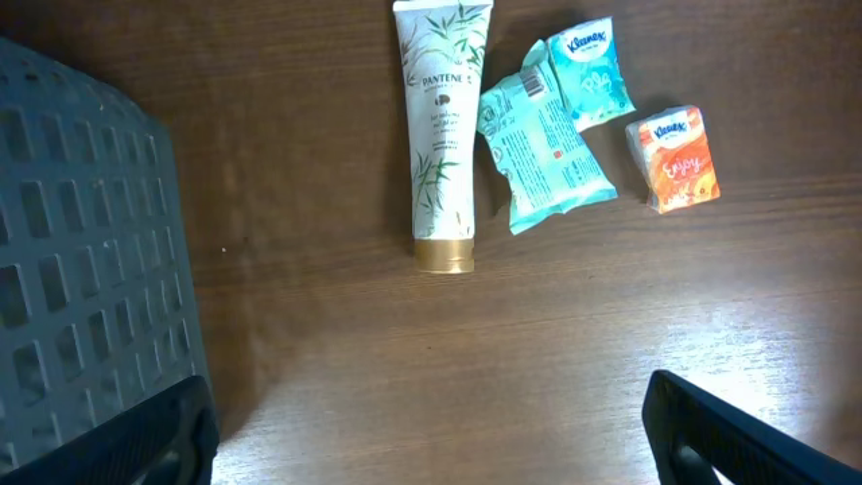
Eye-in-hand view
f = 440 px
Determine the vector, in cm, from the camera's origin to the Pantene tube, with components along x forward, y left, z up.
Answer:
(32.1, -0.7, 7.9)
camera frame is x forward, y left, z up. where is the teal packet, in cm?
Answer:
(32.6, -8.5, 7.0)
